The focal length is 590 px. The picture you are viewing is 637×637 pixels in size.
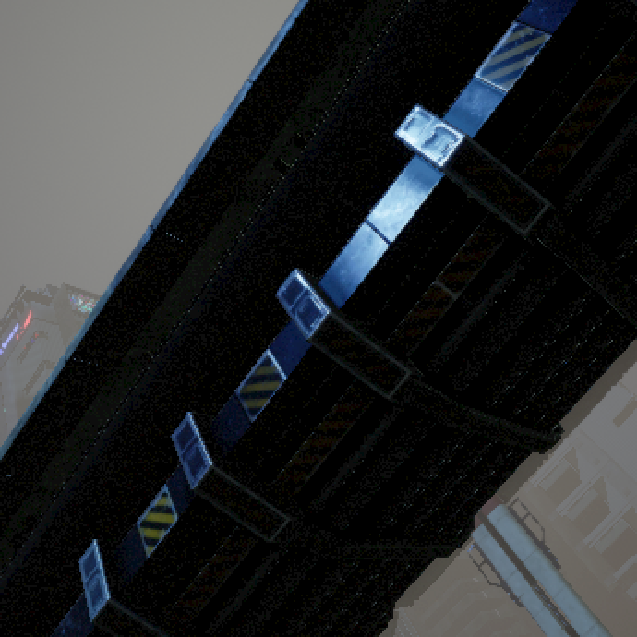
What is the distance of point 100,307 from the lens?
4617mm

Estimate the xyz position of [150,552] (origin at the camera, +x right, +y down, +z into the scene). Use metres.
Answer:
(-1.18, 1.70, 4.46)

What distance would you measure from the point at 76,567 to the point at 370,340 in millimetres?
3298

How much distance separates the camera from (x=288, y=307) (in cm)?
400

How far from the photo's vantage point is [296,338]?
4.04 meters

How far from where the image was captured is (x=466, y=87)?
143 inches

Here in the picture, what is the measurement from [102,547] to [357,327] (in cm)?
273

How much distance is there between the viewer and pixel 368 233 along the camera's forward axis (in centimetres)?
386

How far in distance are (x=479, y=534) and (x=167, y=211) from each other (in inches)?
1040

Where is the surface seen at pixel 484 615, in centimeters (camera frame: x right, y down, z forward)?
(2226, 3939, 7629)

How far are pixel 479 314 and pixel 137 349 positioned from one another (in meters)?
2.83

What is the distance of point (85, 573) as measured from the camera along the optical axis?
4.73 metres

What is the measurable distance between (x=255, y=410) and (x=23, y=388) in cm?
7855

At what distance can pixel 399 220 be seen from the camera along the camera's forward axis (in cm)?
369

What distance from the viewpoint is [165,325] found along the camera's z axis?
504 centimetres

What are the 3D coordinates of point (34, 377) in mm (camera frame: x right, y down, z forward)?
(-32808, 6950, 74003)

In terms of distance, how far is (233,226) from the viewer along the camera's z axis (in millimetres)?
4746
